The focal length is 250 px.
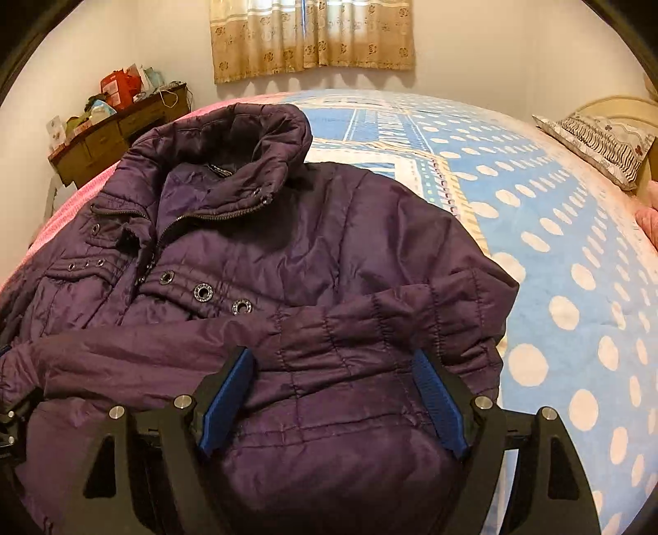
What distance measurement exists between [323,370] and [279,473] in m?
0.048

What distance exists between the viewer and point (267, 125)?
0.179 metres

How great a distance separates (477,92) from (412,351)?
2.063 metres

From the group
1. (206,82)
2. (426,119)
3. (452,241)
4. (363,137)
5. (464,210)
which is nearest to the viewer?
(452,241)

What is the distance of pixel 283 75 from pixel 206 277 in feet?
6.536

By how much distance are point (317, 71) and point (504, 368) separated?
6.547 ft

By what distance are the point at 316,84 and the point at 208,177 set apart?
179.9 cm

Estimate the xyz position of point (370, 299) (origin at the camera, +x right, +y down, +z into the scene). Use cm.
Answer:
(1.7, 0.7, 10.5)

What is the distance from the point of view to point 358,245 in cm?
13.9

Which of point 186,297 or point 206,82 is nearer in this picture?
point 186,297

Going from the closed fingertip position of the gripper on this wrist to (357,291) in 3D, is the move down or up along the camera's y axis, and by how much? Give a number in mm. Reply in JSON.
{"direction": "up", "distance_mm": 33}

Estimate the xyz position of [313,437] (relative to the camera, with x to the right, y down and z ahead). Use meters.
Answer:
(-0.006, 0.056, 0.081)

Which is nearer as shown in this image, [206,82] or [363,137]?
[363,137]

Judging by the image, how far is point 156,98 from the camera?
115.4 cm

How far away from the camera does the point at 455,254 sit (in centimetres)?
11.9

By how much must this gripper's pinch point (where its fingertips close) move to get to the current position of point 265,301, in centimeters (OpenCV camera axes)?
(-3.6, -2.7, 0.4)

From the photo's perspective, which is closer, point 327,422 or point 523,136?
point 327,422

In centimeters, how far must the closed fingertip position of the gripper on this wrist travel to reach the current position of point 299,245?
6.4

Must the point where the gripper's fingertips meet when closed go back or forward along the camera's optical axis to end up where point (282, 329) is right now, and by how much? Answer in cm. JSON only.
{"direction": "back", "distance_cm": 2.2}

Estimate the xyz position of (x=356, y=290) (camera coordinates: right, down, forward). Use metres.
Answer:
(0.013, 0.004, 0.128)

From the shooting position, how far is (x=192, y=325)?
111 millimetres

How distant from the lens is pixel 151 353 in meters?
0.101

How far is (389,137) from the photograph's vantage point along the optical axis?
0.334 m

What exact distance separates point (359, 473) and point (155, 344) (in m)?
0.109

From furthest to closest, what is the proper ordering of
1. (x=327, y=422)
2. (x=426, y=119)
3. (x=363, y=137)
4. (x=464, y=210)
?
(x=426, y=119), (x=363, y=137), (x=464, y=210), (x=327, y=422)

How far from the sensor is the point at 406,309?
10.0cm

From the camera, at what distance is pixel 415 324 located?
0.331 ft
